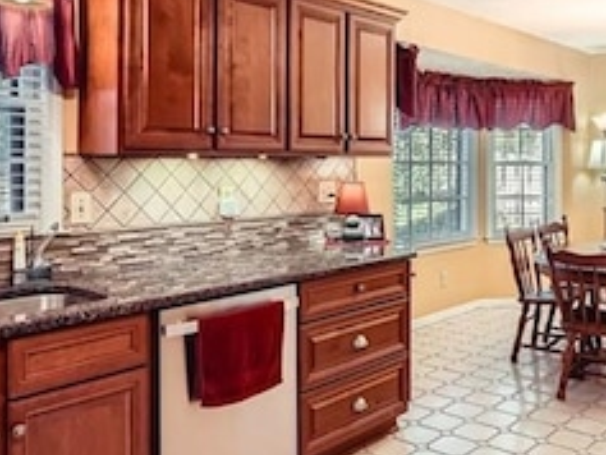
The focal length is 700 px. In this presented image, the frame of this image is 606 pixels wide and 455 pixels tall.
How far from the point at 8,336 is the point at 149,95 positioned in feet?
3.50

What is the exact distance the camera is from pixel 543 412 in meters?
3.55

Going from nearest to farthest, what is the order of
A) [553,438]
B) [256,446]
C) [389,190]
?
1. [256,446]
2. [553,438]
3. [389,190]

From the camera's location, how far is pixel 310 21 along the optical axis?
330 centimetres

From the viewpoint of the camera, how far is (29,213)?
2.86m

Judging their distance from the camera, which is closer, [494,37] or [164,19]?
[164,19]

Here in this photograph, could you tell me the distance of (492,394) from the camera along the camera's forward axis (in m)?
3.85

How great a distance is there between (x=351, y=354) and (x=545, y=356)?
6.50 feet

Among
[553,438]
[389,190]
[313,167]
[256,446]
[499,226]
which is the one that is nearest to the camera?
[256,446]

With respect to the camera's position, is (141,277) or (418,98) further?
(418,98)

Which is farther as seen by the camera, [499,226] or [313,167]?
[499,226]

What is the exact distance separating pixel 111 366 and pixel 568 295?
2.45 metres

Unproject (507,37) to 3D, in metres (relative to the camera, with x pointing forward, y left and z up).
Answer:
(5.30, -1.66, 1.54)

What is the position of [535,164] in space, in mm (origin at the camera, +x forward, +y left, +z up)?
(6376, -2243, 602)

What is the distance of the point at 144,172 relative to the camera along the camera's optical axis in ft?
10.2

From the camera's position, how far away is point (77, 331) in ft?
7.34

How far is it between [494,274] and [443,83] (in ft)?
6.21

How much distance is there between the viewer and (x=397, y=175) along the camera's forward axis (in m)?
5.38

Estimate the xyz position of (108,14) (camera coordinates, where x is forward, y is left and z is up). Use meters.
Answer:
(2.74, 0.72, 0.83)

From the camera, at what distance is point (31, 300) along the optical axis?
262 cm

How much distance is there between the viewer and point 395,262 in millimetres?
3274

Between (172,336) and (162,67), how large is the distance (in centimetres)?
105

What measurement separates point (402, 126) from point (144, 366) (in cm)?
307
